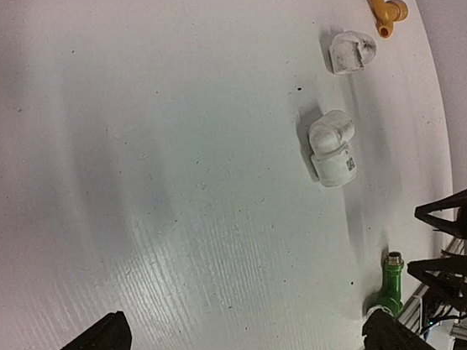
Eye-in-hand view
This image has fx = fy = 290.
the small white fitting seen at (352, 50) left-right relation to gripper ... right
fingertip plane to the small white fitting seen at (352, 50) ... 23 cm
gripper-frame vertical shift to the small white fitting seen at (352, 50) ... up by 10 cm
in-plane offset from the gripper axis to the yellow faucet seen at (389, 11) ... right by 21 cm / up by 18 cm
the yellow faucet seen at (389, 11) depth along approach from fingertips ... 36 cm
